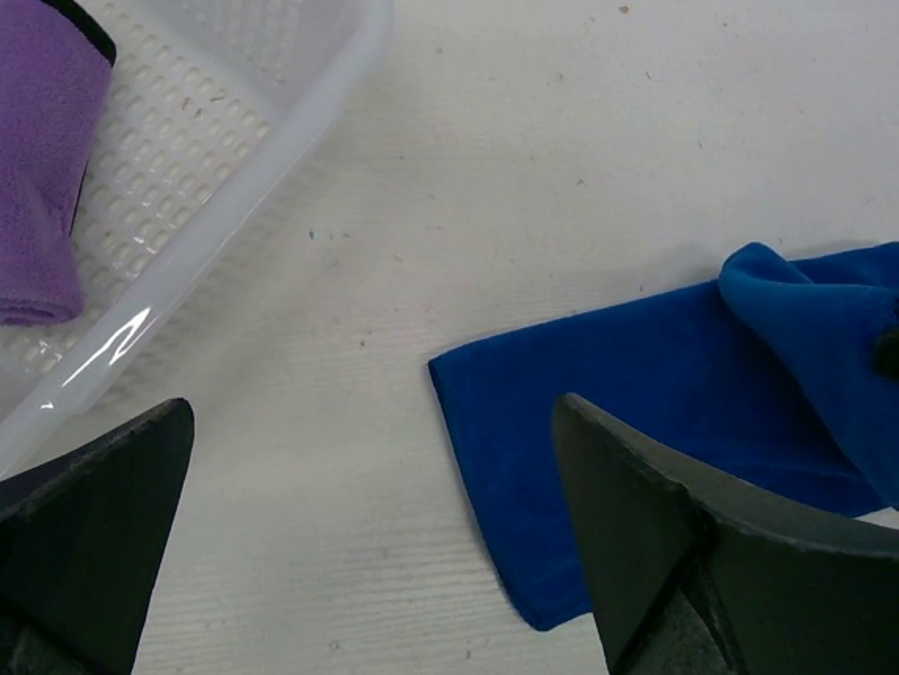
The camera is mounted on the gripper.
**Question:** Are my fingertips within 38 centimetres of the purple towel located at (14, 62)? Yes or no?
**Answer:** Yes

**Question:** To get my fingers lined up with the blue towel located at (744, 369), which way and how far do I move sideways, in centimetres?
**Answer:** Should be 19.9 centimetres right.

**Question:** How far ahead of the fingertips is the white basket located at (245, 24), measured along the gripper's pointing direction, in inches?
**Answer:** Estimated 8.7 inches.

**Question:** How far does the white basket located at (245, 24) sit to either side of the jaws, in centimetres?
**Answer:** Close to 7.0 centimetres left.

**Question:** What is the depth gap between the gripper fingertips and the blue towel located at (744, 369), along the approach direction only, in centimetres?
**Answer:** Roughly 11.8 centimetres ahead of the tips.

